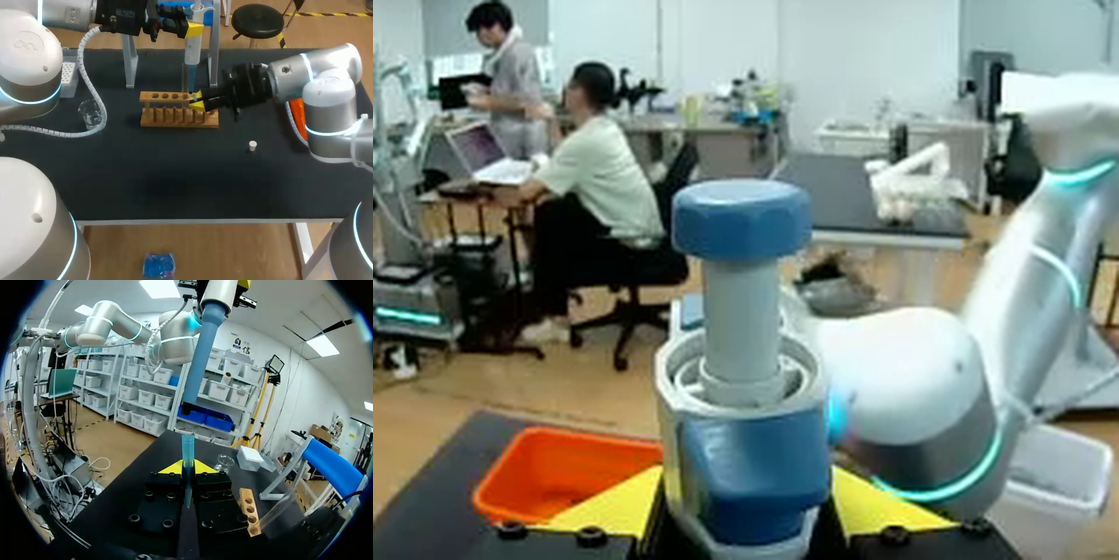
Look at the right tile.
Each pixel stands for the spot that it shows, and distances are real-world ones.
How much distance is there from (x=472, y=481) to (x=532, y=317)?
7.385ft

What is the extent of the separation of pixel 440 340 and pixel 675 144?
222.5 centimetres

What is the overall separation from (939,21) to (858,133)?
6.721ft

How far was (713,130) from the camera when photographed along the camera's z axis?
388.3 cm

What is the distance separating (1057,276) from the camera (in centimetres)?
44.8

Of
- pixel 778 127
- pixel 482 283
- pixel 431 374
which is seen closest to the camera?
pixel 431 374

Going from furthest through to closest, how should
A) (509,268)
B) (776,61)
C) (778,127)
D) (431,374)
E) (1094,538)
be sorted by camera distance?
(776,61)
(778,127)
(509,268)
(431,374)
(1094,538)

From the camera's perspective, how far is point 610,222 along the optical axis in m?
2.43

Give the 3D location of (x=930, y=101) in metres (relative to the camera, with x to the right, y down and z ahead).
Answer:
(1.631, -1.545, 5.020)

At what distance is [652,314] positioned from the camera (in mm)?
2725

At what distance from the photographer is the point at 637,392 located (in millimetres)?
2324

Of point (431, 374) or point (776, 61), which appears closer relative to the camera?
point (431, 374)

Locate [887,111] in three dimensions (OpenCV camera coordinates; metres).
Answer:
(1.028, -1.211, 4.195)

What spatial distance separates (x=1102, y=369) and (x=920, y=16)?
3677 millimetres

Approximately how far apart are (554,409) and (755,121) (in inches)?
94.97

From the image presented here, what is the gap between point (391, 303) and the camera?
2.53 metres

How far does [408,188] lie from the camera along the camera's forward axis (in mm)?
2697

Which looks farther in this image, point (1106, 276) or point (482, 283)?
point (1106, 276)

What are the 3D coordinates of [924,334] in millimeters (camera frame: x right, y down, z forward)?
(112, 35, 369)

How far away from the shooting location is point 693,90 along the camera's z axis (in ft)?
16.77

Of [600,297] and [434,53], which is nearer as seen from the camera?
[600,297]

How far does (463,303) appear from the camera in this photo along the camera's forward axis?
2633 mm

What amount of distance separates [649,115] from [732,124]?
826mm
